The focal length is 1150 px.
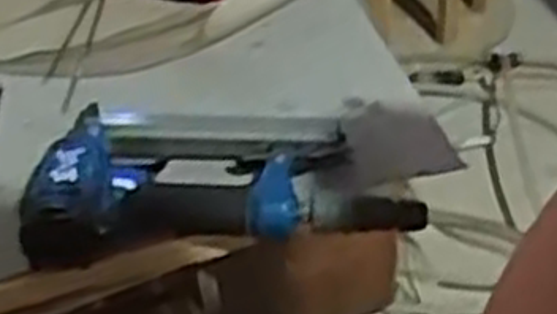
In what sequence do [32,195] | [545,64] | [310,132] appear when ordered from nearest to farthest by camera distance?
[32,195], [310,132], [545,64]

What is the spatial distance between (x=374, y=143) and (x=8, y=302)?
26.7 cm

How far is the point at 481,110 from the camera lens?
1.487 meters

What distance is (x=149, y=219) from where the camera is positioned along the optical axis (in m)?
0.733

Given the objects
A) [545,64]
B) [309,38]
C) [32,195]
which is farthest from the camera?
[545,64]

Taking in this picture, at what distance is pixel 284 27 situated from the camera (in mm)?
912

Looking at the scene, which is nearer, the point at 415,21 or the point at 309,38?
the point at 309,38

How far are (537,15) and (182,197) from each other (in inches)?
37.56

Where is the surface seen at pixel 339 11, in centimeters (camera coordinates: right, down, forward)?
(5.0, -11.8, 93.6)

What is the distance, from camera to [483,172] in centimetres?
141.4

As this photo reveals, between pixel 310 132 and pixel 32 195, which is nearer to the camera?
pixel 32 195

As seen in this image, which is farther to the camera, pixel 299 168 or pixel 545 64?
pixel 545 64

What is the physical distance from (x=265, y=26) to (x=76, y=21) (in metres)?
0.149

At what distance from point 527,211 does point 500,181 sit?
0.161 feet

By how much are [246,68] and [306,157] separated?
133mm

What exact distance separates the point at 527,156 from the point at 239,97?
672 millimetres

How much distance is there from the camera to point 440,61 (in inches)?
59.81

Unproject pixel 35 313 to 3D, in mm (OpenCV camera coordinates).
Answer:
(-158, 101, 746)

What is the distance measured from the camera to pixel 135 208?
28.63 inches

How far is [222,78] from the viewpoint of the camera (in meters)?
0.861

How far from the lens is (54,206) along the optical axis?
0.708 m

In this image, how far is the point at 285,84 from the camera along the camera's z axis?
85.9cm

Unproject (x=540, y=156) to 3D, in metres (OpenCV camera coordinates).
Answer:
(0.326, -0.001, 1.428)
